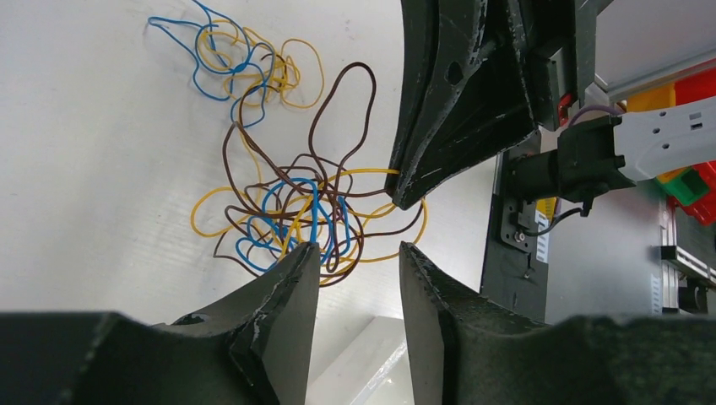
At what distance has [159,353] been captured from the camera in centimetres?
3.8

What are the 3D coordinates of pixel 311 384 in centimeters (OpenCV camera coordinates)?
(-4.8, 16.3, 33.2)

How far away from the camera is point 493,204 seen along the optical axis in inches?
19.37

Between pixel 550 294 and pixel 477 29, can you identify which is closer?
pixel 477 29

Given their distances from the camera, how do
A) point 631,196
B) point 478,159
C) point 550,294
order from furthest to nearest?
point 631,196
point 550,294
point 478,159

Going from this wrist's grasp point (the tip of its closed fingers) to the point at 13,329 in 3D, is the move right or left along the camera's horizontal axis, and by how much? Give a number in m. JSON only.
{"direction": "left", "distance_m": 0.029}

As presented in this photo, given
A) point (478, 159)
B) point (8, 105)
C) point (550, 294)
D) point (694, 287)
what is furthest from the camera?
point (694, 287)

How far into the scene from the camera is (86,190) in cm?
26.5

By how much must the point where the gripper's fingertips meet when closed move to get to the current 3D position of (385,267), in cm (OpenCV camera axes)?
(2.5, 4.7, 24.0)

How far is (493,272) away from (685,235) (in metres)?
0.648

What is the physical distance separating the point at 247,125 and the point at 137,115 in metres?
0.088

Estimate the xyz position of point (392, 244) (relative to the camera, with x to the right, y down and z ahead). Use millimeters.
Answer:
(32, 41, 398)

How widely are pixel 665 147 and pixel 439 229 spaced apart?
0.236 metres

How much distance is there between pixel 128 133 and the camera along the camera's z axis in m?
0.284

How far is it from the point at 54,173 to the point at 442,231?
1.204 feet

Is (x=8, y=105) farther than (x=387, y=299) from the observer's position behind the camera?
No

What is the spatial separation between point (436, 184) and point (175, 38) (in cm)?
26.4

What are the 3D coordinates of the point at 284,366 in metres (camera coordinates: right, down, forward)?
(-0.018, 0.036, 0.082)

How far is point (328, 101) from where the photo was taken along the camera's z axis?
382mm

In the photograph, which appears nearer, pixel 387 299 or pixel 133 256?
pixel 133 256

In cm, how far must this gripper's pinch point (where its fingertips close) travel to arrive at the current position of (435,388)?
8.0

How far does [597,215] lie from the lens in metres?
0.630

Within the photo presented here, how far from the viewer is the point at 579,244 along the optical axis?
0.589 meters

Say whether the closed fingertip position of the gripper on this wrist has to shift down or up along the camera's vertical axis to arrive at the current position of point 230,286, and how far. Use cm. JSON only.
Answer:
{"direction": "down", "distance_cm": 4.9}

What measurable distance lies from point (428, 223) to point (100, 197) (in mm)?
316

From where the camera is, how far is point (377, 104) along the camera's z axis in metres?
0.415

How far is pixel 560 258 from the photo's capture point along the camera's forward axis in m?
0.556
